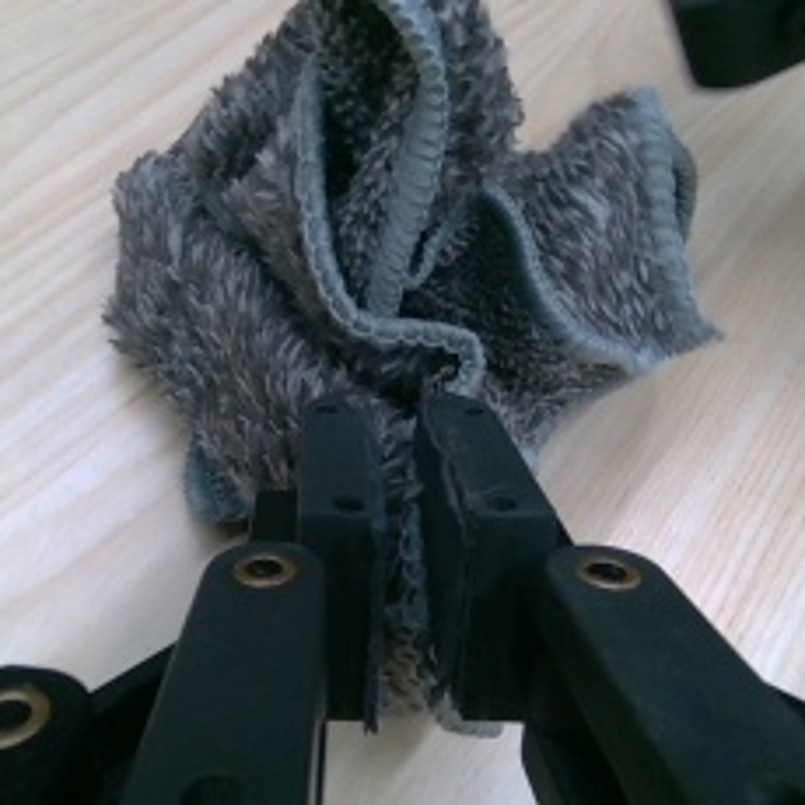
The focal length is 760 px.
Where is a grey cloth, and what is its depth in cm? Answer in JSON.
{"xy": [383, 257], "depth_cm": 11.2}
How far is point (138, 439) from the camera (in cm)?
15.9
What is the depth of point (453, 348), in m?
0.114
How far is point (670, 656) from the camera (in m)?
0.061
